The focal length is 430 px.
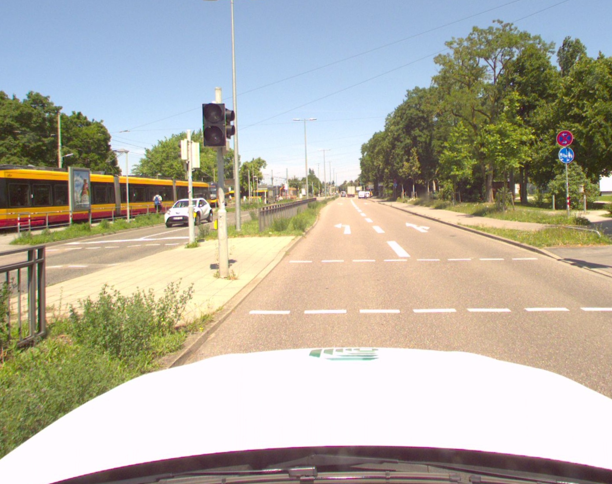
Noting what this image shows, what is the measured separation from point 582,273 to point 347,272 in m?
4.23

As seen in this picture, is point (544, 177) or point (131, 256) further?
point (544, 177)

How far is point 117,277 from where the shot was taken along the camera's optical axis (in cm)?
808

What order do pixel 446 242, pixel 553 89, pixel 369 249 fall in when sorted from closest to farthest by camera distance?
pixel 369 249 → pixel 446 242 → pixel 553 89

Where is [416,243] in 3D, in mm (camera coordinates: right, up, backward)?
(3202, -31, -12058)

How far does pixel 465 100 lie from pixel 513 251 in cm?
2400

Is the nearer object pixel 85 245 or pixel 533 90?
pixel 85 245

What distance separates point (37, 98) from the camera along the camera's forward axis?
179 feet

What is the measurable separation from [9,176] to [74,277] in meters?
19.1

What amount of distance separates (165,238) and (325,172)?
5510 centimetres

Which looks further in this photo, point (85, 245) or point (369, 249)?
point (85, 245)

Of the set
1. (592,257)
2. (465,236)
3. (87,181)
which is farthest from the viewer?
(87,181)

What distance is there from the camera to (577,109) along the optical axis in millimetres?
25750

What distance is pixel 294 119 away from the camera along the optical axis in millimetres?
40639

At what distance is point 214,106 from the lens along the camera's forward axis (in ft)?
23.8

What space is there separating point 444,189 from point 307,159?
58.2 feet

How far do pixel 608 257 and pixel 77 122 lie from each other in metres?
82.0

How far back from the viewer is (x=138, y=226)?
23794 mm

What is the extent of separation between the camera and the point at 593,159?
82.6 feet

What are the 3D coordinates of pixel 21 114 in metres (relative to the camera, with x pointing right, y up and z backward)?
(-34.15, 15.38, -52.72)

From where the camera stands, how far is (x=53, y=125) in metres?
55.6

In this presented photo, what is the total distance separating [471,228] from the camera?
15503 mm

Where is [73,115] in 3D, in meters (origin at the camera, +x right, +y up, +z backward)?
(-39.28, 21.43, -73.80)
